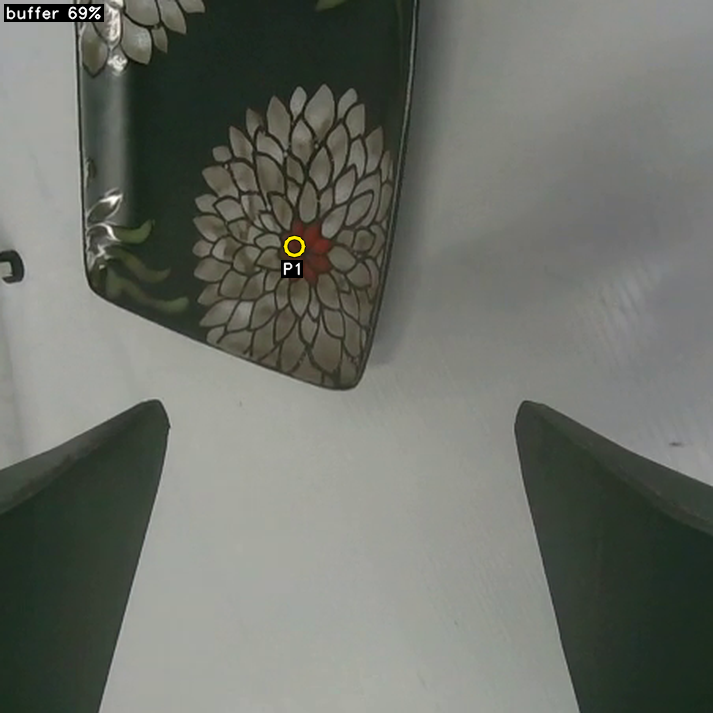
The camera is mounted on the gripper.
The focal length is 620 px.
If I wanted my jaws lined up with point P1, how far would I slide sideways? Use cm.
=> 2.1 cm left
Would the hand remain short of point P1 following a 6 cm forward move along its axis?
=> yep
